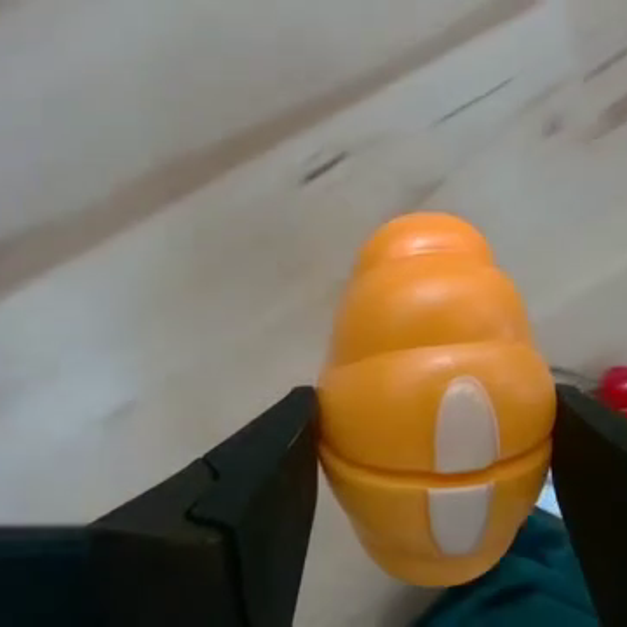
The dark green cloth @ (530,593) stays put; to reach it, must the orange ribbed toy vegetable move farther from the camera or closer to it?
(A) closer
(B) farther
(B) farther
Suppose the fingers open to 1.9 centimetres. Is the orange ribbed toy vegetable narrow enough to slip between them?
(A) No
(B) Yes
(A) No
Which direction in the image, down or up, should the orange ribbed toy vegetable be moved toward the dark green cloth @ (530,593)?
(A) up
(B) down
(B) down
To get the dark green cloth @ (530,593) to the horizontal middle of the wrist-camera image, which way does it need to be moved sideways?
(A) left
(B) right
(A) left
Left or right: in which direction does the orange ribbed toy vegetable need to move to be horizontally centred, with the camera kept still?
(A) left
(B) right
(A) left
